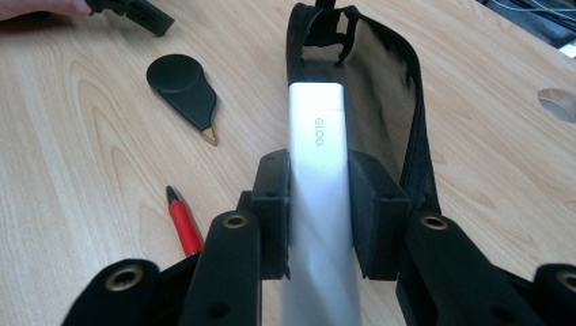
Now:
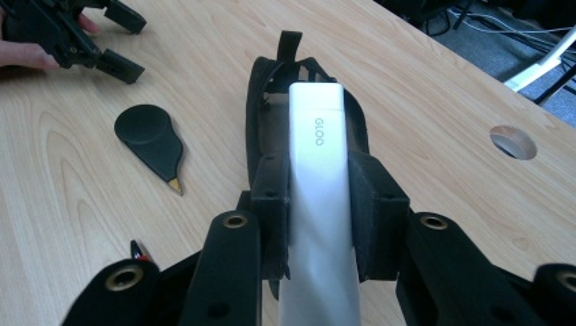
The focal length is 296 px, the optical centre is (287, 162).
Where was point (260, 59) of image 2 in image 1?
[298, 5]
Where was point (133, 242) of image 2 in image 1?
[169, 188]
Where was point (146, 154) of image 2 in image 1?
[179, 102]
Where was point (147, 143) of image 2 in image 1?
[180, 92]
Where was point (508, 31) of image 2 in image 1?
[540, 10]
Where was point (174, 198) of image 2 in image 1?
[208, 148]
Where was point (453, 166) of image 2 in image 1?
[497, 127]
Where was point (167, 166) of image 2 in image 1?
[201, 116]
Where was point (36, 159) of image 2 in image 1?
[68, 106]
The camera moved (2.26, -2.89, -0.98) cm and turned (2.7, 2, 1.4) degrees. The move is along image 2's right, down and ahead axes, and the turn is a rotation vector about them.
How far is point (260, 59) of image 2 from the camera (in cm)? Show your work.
Same point in image 1: (298, 5)
Lens distortion: small
With the camera's turn undone = (298, 5) rotated by (-2.7, -2, -1.4) degrees = (284, 22)
Shift in y = 22 − 59 = -37 px
Pixels from centre = 22 − 162 = -140 px
Depth = (focal length × move down − pixels from centre × move ahead) / shift = (296 × (-2.89) − (-140) × (-0.98)) / (-37) = (-855.44 − 137.2) / (-37) = -992.64 / (-37) = 26.8 cm
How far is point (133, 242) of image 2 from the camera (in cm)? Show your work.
Same point in image 1: (169, 188)
Lens distortion: small
With the camera's turn undone = (169, 188) rotated by (-2.7, -2, -1.4) degrees = (157, 206)
Shift in y = 206 − 242 = -36 px
Pixels from centre = 206 − 162 = 44 px
Depth = (focal length × move down − pixels from centre × move ahead) / shift = (296 × (-2.89) − 44 × (-0.98)) / (-36) = (-855.44 − (-43.12)) / (-36) = -812.32 / (-36) = 22.6 cm
